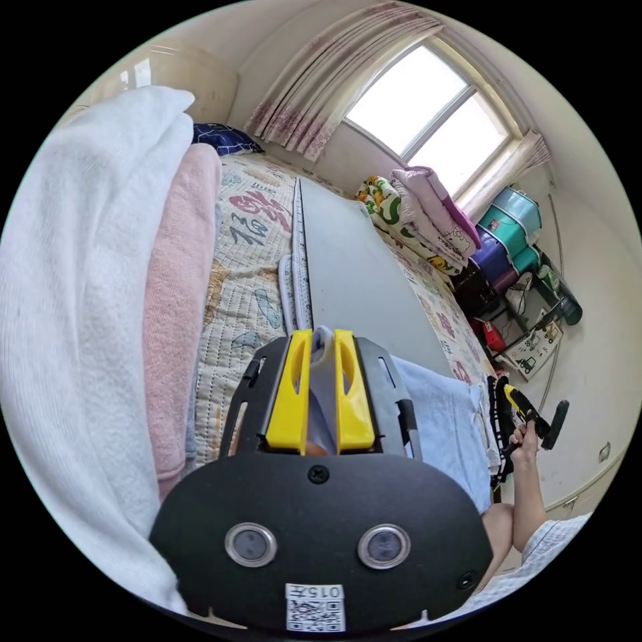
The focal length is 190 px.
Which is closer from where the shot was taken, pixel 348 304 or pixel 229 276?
pixel 229 276

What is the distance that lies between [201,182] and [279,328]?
0.24 metres

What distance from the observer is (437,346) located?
0.54 meters

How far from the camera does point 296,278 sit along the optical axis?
379mm

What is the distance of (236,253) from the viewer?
14.00 inches

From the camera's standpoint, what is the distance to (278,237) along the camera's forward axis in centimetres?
45.7

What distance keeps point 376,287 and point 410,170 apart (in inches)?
52.42

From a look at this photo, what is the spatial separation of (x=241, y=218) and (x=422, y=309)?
2.257 ft

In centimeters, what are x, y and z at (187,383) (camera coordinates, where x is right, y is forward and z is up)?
(-9.1, 10.5, -3.8)

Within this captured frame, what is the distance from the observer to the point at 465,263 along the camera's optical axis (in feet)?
4.38

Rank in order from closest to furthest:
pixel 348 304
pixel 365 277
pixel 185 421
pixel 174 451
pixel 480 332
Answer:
pixel 174 451
pixel 185 421
pixel 348 304
pixel 365 277
pixel 480 332

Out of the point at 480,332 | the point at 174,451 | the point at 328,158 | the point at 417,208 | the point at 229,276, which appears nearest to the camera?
the point at 174,451

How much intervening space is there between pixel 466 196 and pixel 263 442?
2.85 meters

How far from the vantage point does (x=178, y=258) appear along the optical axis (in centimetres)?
10.4

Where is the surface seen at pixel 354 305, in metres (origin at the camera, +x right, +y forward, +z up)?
(0.072, 0.418, 0.048)

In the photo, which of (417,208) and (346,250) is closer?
(346,250)

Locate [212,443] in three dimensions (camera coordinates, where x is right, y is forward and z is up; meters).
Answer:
(-0.123, 0.167, -0.131)

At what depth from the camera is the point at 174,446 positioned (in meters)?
0.08

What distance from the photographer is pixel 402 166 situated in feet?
4.47

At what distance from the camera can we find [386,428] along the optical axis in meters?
0.06

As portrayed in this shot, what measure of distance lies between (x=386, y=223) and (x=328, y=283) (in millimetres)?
1096

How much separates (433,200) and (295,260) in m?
1.25

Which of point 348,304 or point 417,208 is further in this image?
point 417,208
